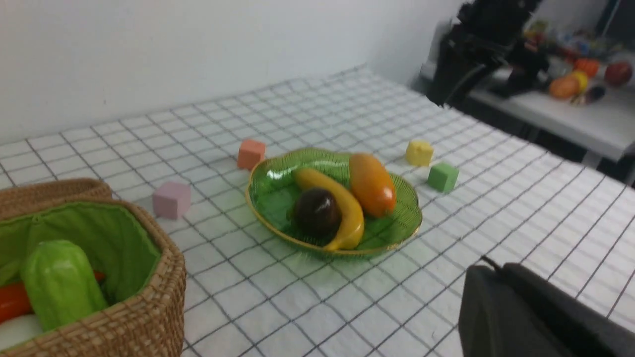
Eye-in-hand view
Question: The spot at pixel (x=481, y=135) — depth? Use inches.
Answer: 39.5

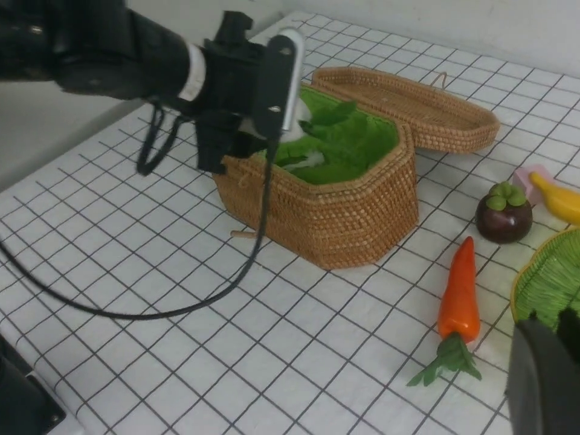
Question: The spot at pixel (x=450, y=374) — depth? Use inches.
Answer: 20.5

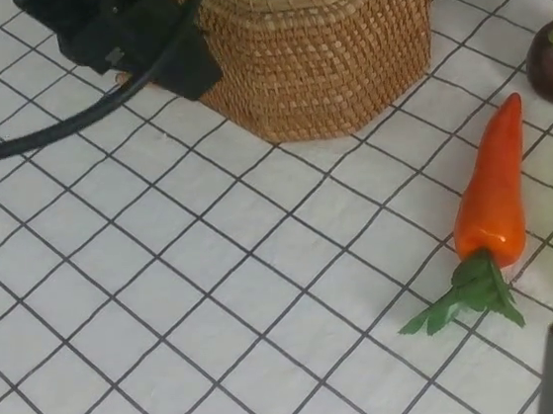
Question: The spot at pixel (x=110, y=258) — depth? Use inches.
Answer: 23.6

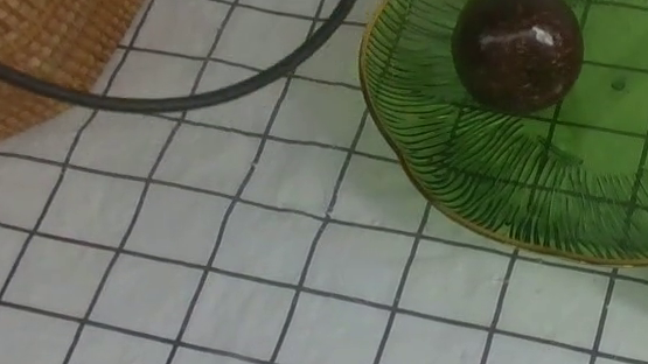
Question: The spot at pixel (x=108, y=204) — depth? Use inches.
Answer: 22.2

